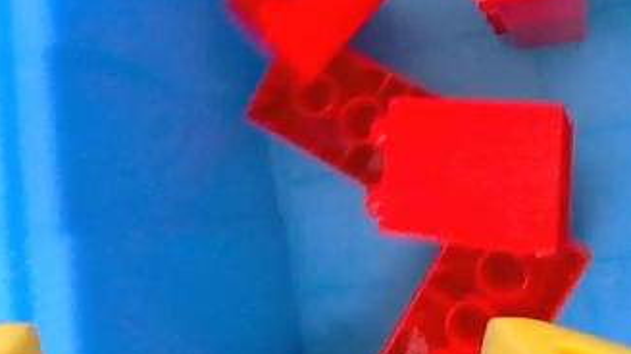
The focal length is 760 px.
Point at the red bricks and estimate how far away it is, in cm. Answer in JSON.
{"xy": [468, 172], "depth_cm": 16.4}
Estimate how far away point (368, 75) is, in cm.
21.1
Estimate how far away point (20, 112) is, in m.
0.150
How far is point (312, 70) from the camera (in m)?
0.209
